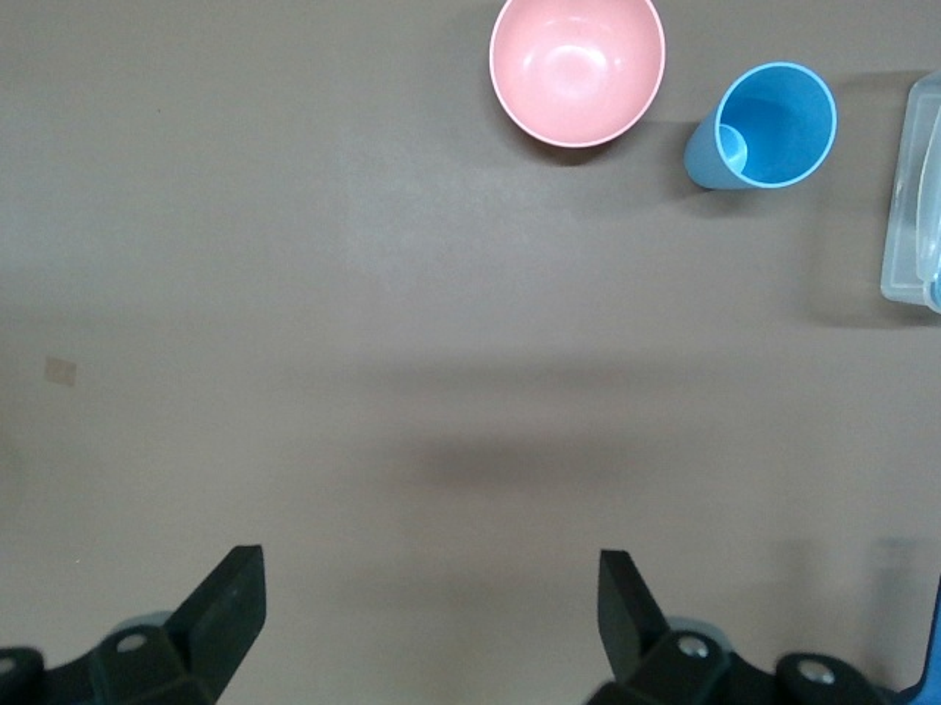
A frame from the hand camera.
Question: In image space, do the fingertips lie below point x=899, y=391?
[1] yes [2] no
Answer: [1] yes

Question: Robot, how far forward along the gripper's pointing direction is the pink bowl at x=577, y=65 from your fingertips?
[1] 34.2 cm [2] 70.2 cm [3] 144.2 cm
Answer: [1] 34.2 cm

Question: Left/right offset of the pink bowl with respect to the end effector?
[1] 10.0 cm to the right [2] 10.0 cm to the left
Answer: [1] 10.0 cm to the right

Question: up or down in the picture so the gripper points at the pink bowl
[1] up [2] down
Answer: [1] up

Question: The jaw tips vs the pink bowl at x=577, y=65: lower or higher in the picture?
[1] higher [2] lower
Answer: [2] lower

